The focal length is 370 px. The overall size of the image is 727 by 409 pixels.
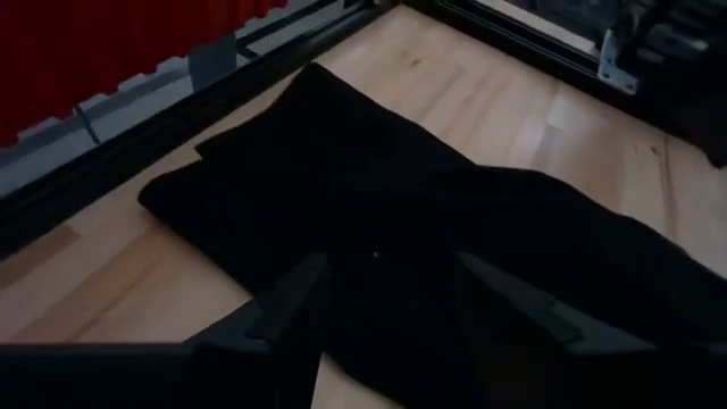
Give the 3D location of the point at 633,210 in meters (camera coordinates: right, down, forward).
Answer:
(0.260, 0.003, 0.354)

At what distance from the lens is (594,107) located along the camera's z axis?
46.7 centimetres

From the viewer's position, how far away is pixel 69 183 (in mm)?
226

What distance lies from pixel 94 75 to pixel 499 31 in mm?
471

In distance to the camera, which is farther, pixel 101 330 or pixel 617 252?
pixel 617 252

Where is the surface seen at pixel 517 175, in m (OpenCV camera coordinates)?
(0.127, -0.027, 0.307)

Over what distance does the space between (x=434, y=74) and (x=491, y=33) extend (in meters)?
0.144

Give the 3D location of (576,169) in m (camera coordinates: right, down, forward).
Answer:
(0.216, -0.039, 0.376)

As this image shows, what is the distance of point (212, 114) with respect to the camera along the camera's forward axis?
0.302 m

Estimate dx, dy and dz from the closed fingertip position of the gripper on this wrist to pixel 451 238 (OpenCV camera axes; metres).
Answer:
(0.054, 0.003, 0.168)

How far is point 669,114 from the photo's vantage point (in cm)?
45.1

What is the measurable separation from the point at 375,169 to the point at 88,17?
0.677 feet

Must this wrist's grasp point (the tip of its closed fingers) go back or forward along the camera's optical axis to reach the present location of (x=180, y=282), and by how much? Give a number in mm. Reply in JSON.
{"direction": "forward", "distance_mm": 107}

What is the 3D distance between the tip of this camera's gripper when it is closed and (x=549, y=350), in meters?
0.051

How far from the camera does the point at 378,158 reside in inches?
12.01

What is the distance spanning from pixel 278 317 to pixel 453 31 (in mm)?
534

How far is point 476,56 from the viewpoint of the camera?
0.478 meters

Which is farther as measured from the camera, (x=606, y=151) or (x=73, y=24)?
(x=606, y=151)

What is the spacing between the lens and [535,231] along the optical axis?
0.952 ft

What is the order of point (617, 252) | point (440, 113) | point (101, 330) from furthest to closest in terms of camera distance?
1. point (440, 113)
2. point (617, 252)
3. point (101, 330)

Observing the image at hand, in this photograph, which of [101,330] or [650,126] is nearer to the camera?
[101,330]

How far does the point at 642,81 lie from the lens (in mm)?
460

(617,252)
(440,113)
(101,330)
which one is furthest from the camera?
(440,113)

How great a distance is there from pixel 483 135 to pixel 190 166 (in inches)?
10.74

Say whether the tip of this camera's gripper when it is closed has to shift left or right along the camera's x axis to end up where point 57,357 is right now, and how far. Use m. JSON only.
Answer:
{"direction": "left", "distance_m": 0.039}

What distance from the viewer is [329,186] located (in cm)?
28.6

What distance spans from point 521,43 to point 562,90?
0.276ft
